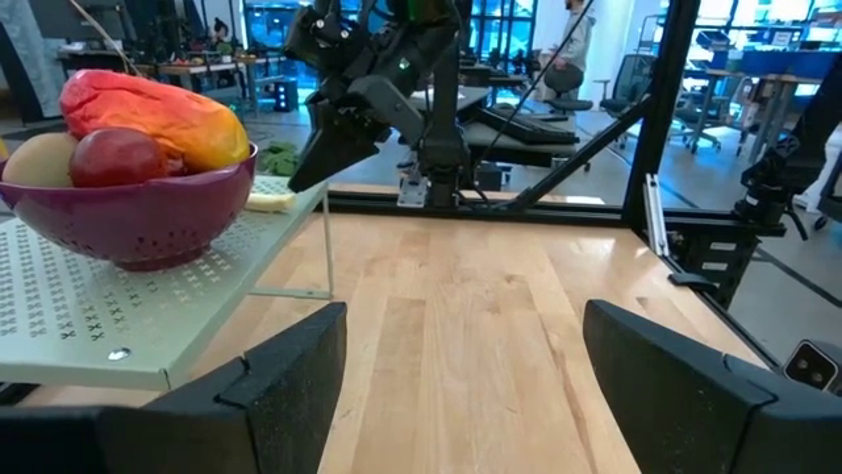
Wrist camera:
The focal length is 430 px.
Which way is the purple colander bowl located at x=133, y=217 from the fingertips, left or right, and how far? Left by 16.5 centimetres.
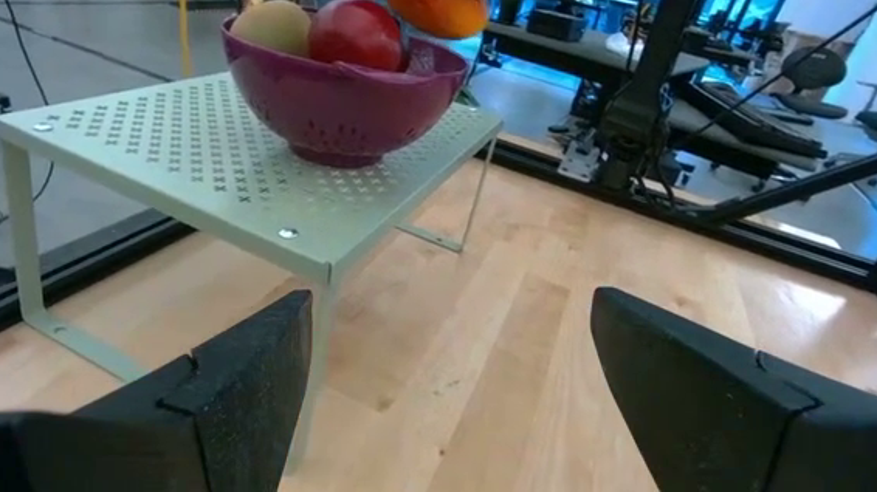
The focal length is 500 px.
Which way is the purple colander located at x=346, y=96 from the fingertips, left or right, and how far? Left by 3.9 centimetres.
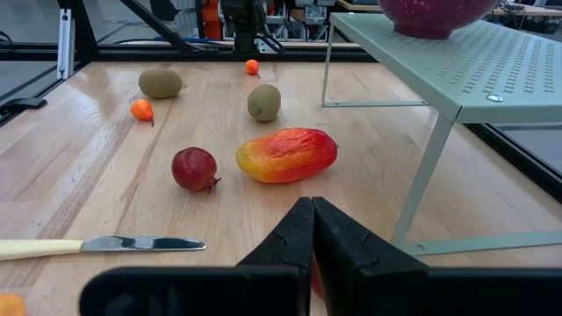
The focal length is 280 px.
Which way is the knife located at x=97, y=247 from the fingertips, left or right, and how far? Left by 18.0 centimetres.
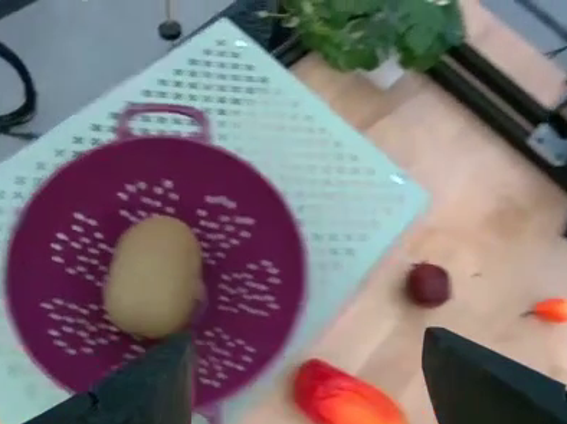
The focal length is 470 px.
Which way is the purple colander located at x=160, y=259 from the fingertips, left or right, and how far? Left by 6.7 centimetres.
